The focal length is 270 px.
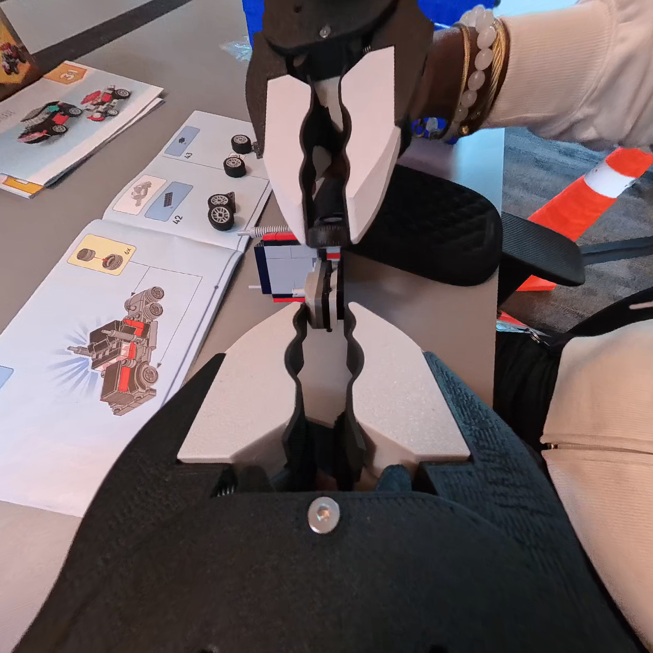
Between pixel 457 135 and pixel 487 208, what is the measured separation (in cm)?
7.7

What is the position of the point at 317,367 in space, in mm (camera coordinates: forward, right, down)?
(199, -6, 30)

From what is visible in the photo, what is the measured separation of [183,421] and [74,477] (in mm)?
145

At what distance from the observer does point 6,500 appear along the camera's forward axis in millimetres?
145

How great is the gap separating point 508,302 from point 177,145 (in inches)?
49.31

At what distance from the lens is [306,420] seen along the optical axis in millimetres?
174

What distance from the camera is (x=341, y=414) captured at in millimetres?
181

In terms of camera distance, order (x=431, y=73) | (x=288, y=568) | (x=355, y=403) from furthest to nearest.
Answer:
(x=431, y=73) > (x=355, y=403) > (x=288, y=568)

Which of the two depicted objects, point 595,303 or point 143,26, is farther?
point 595,303

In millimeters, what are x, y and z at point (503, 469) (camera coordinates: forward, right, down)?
(60, 39, 31)

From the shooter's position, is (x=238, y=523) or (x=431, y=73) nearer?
(x=238, y=523)

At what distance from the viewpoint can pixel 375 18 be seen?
0.131 meters

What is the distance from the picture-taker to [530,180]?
4.987ft

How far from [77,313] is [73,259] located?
0.050m

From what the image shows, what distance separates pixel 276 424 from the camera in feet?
0.230

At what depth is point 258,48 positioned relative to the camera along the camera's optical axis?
15.3cm

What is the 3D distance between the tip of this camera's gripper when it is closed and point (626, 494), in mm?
221

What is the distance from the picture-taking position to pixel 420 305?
0.234 metres

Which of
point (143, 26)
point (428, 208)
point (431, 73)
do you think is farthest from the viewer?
point (143, 26)

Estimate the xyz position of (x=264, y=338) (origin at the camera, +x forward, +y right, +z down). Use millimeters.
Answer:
(101, -23, 4)

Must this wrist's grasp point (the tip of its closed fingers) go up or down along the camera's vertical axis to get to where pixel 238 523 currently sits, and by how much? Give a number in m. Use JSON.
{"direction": "down", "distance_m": 0.044}

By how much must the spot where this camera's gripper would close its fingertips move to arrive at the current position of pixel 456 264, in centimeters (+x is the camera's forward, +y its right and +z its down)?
(9.5, 11.4, -4.4)

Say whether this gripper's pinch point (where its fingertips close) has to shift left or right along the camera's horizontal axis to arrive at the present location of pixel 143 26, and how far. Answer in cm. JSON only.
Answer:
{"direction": "left", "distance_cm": 27.7}

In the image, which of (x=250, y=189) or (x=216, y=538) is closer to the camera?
(x=216, y=538)

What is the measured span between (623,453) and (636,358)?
8.5cm

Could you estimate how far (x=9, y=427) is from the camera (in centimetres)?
16.1

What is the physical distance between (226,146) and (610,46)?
0.330m
